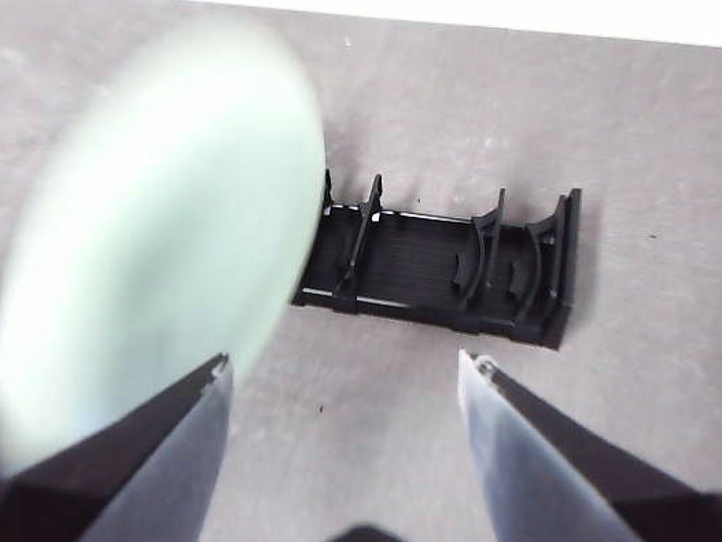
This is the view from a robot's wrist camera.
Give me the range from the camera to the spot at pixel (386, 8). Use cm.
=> The spot at pixel (386, 8) sits about 79.3 centimeters away.
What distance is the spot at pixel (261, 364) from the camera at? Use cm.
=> It's about 56.0 centimeters away.
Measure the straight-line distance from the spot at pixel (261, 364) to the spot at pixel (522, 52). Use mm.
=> Around 480 millimeters, point to point.
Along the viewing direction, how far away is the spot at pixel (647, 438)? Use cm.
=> Roughly 49.2 centimeters.
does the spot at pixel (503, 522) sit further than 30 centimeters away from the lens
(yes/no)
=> no
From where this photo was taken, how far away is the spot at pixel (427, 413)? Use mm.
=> 520 millimeters.
